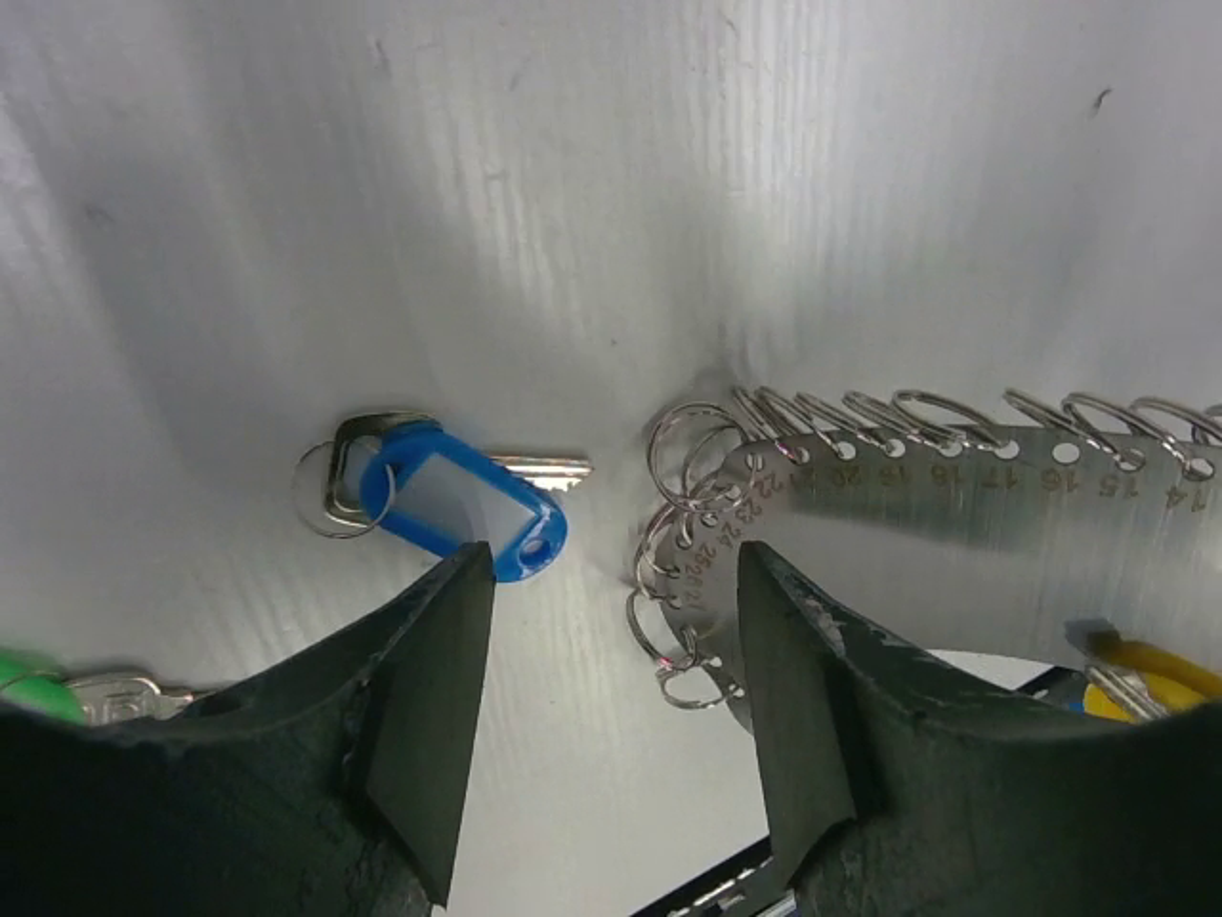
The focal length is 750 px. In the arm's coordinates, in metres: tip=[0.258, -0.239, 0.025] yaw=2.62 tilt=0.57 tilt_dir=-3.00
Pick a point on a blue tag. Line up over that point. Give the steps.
Blue tag: at (455, 497)
Spot straight below the gripper: (577, 511)
Offset right in the picture ≈ -0.026 m
Offset up in the picture ≈ 0.013 m
Picture right, in the arm's axes = (cos(yaw), sin(yaw)) = (cos(2.62), sin(2.62)) = (-0.867, 0.498)
Picture up, in the arm's axes = (-sin(yaw), cos(yaw)) = (-0.498, -0.867)
Move = offset right × picture right + offset up × picture up = -0.026 × (-0.867, 0.498) + 0.013 × (-0.498, -0.867) = (0.016, -0.024) m
New position = tip + move = (0.258, -0.239) + (0.016, -0.024) = (0.274, -0.263) m
Distance to move = √(0.016² + (-0.024)²) = 0.029 m
Already lined up (within 0.02 m)? 0.029 ≥ 0.02, so no
